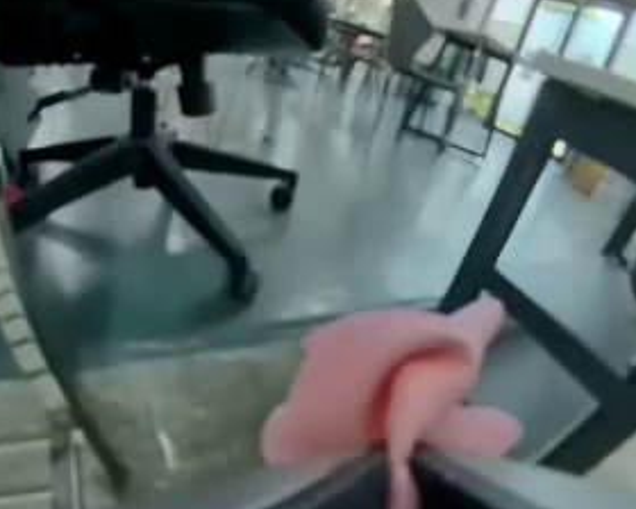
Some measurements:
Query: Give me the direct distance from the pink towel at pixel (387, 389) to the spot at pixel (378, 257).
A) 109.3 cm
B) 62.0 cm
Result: B) 62.0 cm
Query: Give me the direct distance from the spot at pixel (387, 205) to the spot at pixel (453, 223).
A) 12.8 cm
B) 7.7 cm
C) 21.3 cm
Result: C) 21.3 cm
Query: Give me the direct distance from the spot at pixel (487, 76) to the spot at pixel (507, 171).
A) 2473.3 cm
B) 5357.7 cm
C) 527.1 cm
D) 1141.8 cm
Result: C) 527.1 cm
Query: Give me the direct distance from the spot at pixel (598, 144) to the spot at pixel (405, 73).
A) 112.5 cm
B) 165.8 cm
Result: B) 165.8 cm
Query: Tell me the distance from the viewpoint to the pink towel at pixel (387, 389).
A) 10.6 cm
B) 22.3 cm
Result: A) 10.6 cm
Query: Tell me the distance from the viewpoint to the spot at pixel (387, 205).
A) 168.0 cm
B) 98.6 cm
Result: B) 98.6 cm
